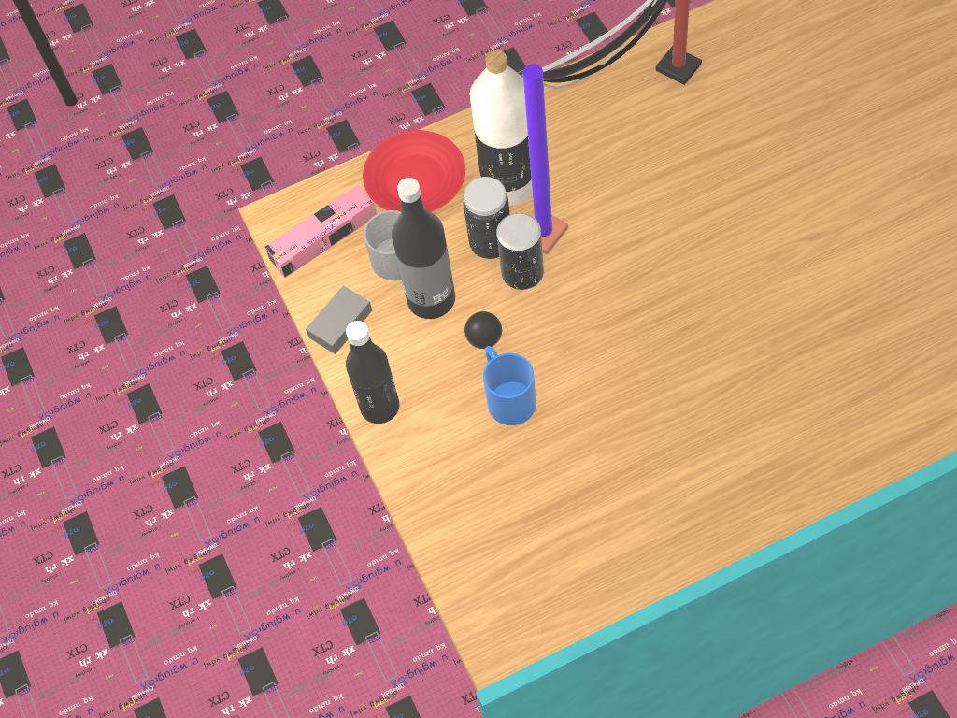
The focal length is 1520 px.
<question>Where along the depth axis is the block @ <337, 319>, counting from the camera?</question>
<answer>about 231 centimetres</answer>
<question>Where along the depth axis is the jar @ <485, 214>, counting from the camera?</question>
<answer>about 226 centimetres</answer>
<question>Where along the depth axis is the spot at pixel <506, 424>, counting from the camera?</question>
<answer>about 224 centimetres</answer>
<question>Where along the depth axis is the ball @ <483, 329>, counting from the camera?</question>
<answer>about 225 centimetres</answer>
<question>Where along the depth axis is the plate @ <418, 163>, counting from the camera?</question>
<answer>about 247 centimetres</answer>
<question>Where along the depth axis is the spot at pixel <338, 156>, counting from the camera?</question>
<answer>about 329 centimetres</answer>
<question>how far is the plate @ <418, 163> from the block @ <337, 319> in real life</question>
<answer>about 32 centimetres</answer>
